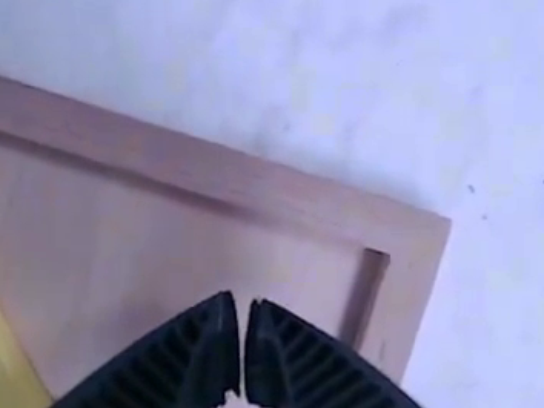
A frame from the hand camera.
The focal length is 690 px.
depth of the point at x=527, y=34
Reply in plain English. The camera is 14.1 cm from the point at x=527, y=34.
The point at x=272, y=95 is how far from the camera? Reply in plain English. 14.0 cm from the camera.
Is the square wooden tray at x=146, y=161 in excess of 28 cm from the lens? no
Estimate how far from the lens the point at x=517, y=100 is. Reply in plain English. 14.2 cm from the camera.
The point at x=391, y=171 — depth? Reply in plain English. Somewhere near 14.1 cm.
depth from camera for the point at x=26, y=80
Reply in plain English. Around 13.9 cm.
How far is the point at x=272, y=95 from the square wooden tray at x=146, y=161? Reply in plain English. Best guess: 2.8 cm.
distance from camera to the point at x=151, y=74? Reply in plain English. Maybe 14.0 cm.
